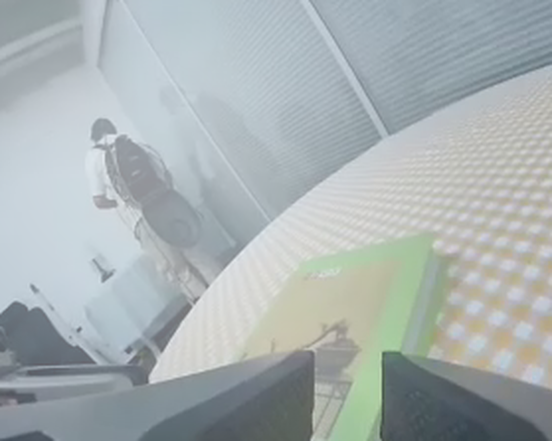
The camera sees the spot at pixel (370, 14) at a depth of 75.0 centimeters.
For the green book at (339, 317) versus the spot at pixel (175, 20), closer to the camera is the green book at (339, 317).
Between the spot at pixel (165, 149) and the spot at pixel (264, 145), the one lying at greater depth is the spot at pixel (165, 149).
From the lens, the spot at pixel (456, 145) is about 40.5 centimeters away.
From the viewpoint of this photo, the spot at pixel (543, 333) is 11.6 centimeters away.
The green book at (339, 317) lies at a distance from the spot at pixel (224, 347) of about 19.2 centimeters.
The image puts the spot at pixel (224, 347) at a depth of 34.6 centimeters.
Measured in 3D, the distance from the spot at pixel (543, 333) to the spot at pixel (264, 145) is 146.0 centimeters.
